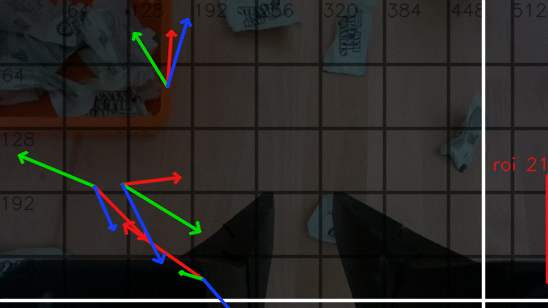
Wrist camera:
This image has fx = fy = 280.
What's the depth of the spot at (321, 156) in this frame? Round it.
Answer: 20 cm.
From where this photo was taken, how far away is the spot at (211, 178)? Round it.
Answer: 18 cm.
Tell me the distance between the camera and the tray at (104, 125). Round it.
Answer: 12 cm.
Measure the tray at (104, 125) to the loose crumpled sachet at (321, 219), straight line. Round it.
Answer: 13 cm.
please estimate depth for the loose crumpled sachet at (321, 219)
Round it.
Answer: 18 cm.
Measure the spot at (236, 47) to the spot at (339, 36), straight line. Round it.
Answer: 8 cm.
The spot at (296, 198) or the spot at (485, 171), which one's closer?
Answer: The spot at (296, 198).
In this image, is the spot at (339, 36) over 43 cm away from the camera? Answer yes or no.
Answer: No.
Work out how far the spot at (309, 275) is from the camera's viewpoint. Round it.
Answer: 18 cm.
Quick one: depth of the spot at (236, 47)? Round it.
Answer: 20 cm.
